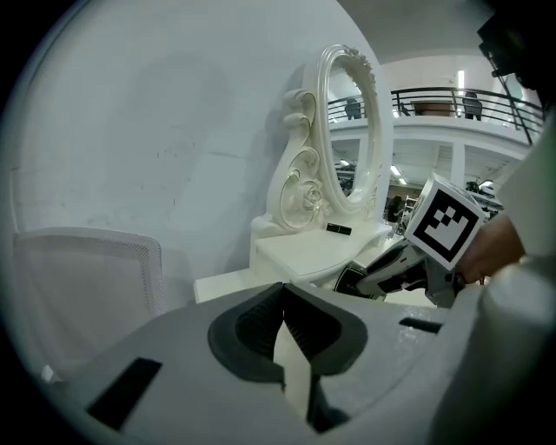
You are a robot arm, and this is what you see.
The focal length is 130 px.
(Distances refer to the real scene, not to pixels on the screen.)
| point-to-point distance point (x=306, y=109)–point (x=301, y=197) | 19 cm |
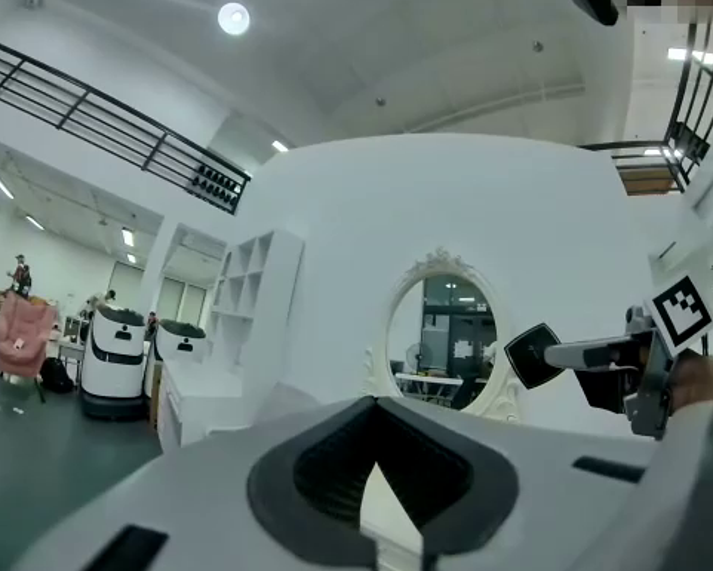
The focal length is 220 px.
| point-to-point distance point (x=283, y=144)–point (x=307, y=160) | 297 cm |
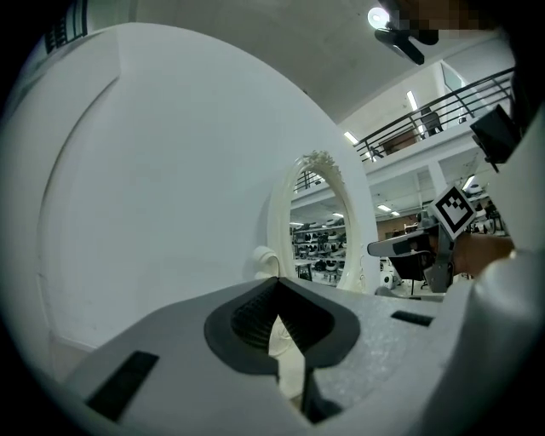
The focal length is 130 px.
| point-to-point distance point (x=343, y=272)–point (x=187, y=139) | 86 cm |
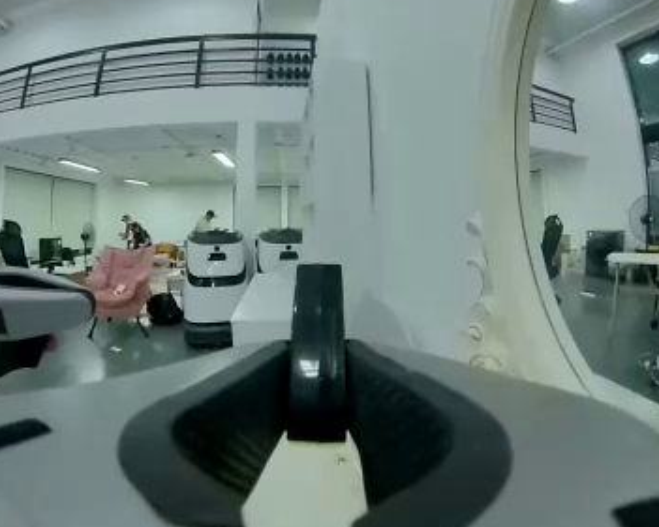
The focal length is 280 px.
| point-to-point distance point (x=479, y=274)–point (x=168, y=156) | 521 cm |
